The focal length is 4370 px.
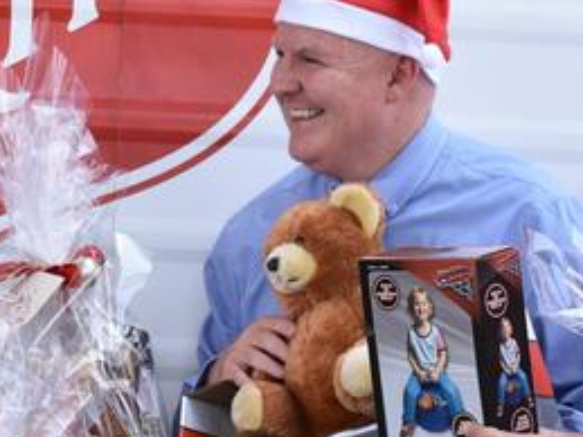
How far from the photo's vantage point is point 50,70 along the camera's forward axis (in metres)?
7.73

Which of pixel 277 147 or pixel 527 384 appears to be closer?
pixel 527 384

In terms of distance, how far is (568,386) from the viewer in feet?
24.5

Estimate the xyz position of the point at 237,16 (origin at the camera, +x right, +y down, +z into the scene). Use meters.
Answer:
(-0.10, -0.37, 7.93)

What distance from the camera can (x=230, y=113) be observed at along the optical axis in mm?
7906

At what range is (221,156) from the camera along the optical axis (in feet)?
25.9

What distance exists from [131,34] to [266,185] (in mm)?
365

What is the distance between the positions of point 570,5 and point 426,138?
1.22 ft

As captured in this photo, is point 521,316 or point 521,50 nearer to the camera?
point 521,316

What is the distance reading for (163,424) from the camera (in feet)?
24.8

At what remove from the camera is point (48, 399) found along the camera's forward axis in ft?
22.8

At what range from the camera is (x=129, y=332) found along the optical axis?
7.54m

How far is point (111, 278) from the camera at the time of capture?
7.48 metres

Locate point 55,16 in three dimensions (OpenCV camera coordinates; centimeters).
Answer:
(-43, -36, 789)

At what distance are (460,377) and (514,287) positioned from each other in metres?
0.16

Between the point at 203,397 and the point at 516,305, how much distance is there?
837 mm

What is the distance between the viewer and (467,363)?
21.6 ft

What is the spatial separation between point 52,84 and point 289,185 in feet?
1.55

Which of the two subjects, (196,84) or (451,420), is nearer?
(451,420)

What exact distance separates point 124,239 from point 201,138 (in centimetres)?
33

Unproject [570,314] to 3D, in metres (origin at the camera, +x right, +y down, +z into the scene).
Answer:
(0.40, 0.14, 6.30)
